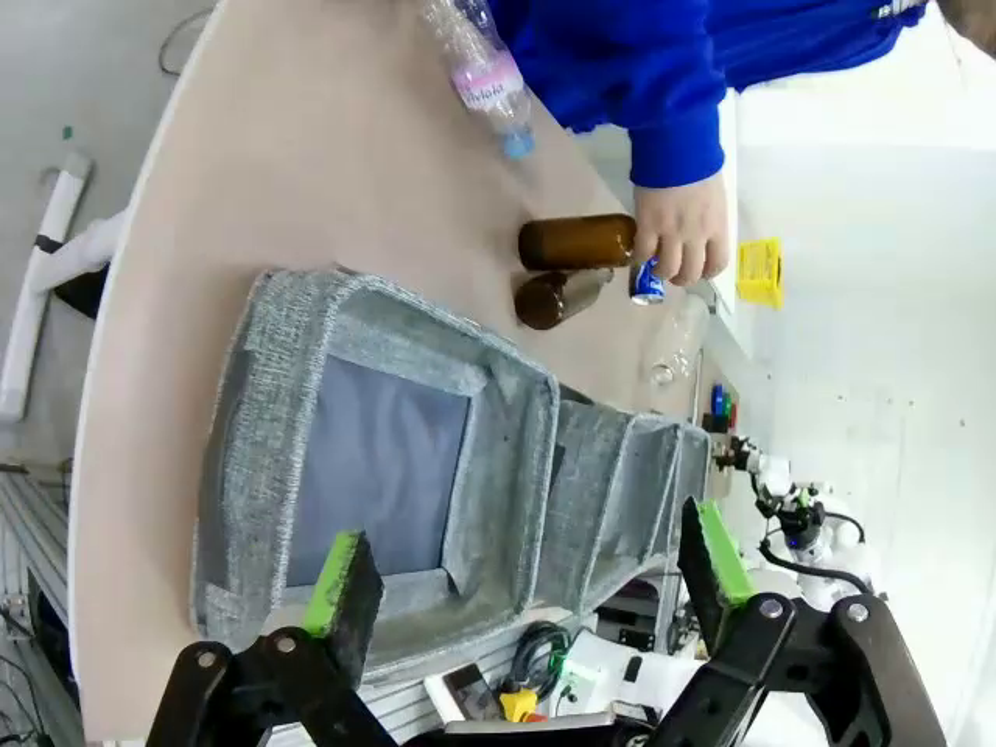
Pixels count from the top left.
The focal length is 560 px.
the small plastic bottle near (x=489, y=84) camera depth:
17in.
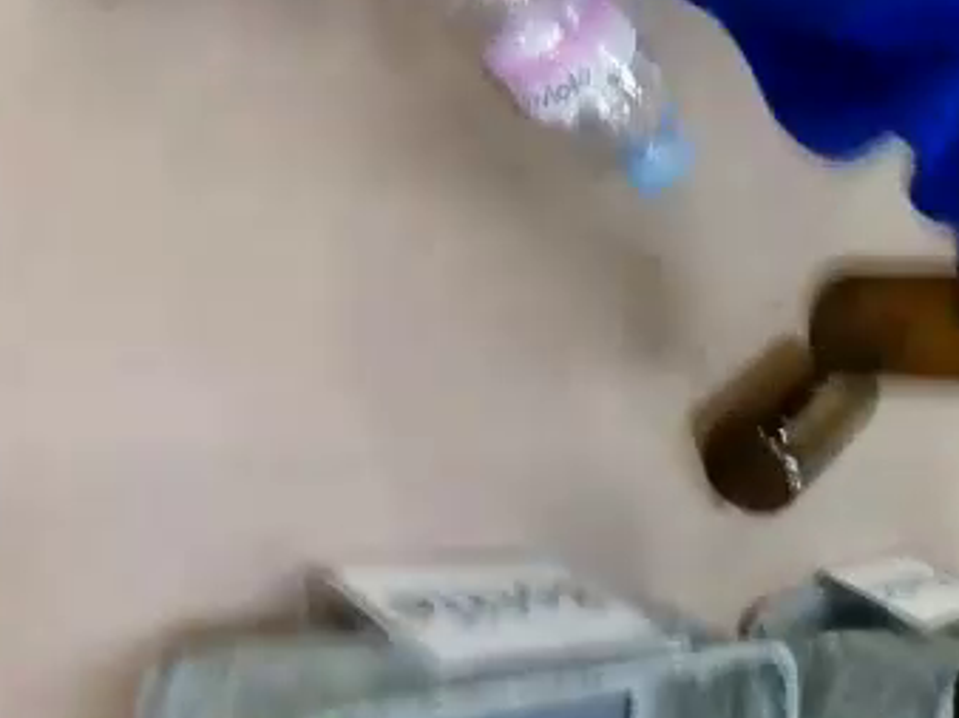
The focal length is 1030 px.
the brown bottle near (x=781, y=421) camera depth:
20in.
